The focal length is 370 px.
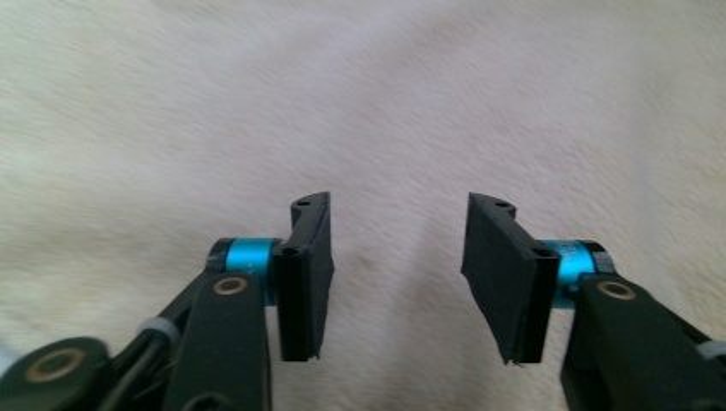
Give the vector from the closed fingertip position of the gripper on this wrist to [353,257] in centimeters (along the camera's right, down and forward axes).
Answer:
(-1.3, 1.0, 0.8)

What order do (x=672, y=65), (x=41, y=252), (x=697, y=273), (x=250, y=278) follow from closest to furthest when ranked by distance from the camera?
(x=250, y=278) < (x=41, y=252) < (x=697, y=273) < (x=672, y=65)

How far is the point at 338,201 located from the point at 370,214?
0.012 m

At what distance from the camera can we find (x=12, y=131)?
0.415 ft

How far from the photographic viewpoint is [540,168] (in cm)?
15.1

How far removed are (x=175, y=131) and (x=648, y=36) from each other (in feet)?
0.818

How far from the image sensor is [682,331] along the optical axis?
0.058 metres

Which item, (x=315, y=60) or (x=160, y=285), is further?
(x=315, y=60)

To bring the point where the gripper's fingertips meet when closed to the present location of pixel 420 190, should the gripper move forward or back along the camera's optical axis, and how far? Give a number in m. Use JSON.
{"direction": "forward", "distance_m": 0.024}

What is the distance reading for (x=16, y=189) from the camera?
117mm

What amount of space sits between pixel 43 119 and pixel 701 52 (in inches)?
12.45

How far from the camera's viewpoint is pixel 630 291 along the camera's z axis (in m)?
0.067

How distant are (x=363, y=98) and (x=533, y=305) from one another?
11.1 centimetres

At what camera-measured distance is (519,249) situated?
0.244ft

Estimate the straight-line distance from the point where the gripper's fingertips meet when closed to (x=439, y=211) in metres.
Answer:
0.028

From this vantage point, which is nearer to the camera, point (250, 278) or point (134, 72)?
point (250, 278)

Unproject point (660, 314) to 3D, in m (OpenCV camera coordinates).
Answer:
(0.049, 0.018, 0.061)

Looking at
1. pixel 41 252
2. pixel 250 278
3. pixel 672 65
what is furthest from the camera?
pixel 672 65

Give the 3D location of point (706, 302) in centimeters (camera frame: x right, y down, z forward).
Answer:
(12.3, 3.5, 13.2)

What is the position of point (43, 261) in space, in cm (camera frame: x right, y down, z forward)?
(-9.4, 1.6, 10.8)

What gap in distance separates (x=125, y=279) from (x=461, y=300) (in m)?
0.102

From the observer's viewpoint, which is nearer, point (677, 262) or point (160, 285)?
point (160, 285)

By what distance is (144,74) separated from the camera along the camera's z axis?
0.146 m

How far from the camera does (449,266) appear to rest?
0.125 meters

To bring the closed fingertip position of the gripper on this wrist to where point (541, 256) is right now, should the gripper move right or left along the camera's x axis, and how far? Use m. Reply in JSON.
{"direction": "right", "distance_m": 0.025}

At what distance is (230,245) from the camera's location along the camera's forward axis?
8.2cm

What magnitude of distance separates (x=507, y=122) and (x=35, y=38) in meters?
0.197
